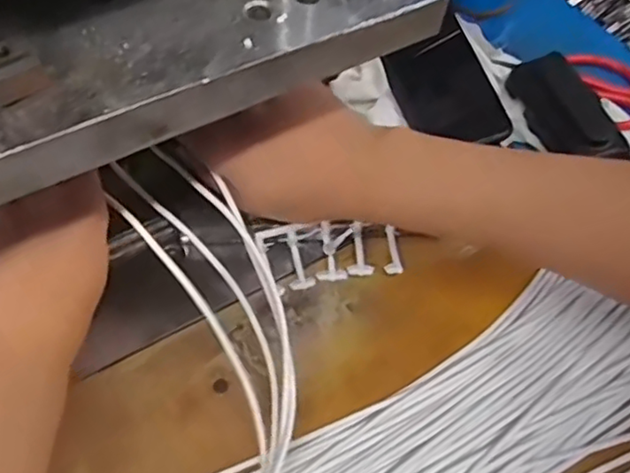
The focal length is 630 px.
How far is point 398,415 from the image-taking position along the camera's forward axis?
34.8 centimetres

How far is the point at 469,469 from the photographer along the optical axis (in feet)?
1.071

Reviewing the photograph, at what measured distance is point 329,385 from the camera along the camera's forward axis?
359 mm

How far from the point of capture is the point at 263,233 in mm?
394

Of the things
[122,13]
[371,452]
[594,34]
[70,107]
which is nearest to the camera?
[70,107]

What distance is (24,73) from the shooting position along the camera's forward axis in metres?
0.229

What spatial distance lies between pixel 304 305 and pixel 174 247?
92 mm

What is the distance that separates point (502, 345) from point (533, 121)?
194 millimetres

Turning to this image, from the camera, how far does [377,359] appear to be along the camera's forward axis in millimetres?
369

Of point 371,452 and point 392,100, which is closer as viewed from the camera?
point 371,452

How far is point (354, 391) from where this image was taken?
357mm

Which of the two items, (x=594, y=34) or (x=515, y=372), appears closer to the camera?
(x=515, y=372)

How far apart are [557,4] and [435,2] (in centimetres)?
32.5

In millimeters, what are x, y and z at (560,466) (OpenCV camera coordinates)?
(130, 121, 334)

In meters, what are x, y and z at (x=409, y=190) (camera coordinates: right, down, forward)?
(0.053, -0.025, 0.352)

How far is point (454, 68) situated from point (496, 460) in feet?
1.614

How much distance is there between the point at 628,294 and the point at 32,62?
0.304m

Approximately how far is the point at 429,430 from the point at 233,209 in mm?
164

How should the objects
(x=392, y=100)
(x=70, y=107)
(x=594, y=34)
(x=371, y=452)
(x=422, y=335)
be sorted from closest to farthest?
(x=70, y=107) < (x=371, y=452) < (x=422, y=335) < (x=392, y=100) < (x=594, y=34)

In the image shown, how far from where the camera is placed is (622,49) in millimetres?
540

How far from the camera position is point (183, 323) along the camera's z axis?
36.1 centimetres

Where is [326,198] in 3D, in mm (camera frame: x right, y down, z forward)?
(7, -22, 369)

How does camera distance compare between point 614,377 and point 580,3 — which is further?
point 580,3
